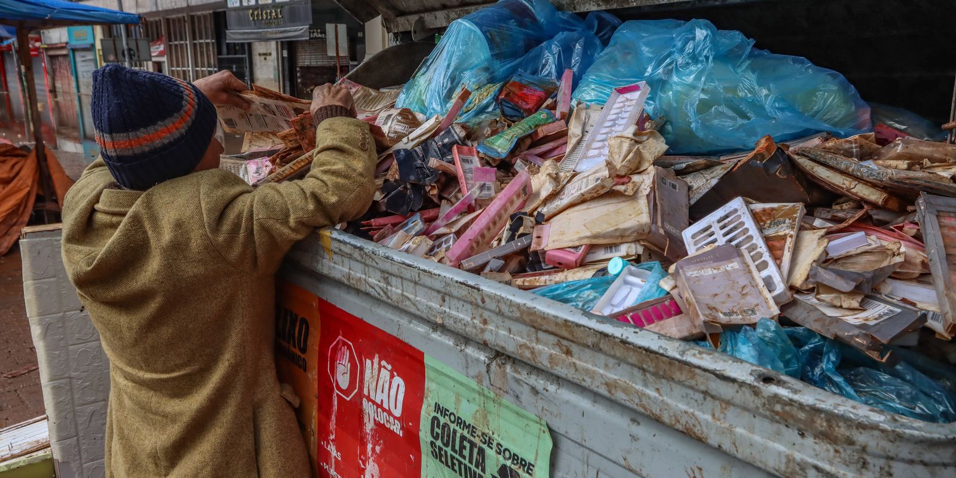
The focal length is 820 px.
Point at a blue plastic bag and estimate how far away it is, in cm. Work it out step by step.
Pixel: (723, 86)
Edge pixels: (597, 60), (869, 118)
Span in pixels = sqrt((869 - 597)^2 + (118 - 60)^2) = 278 px
Physical span: about 71.2 cm
Depth = focal length * physical span / span in pixels = 820 * 71.2 / 278 = 210.0 cm
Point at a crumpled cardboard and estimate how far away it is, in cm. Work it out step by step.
Pixel: (602, 220)
Edge pixels: (548, 236), (648, 208)
Span in pixels = sqrt((648 - 548)^2 + (236 - 208)^2) = 104 px
Physical span: about 21.1 cm
Depth = focal length * physical span / span in pixels = 820 * 21.1 / 104 = 166.4 cm
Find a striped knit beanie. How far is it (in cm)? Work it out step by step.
Pixel: (149, 125)
Edge pixels: (93, 82), (198, 162)
Span in pixels = sqrt((198 - 93)^2 + (162 - 82)^2) = 132 px
Physical span: about 26.3 cm
Depth = focal length * physical span / span in pixels = 820 * 26.3 / 132 = 163.4 cm
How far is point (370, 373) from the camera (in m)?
1.594
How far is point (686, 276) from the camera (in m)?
1.340
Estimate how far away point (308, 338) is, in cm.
179.0
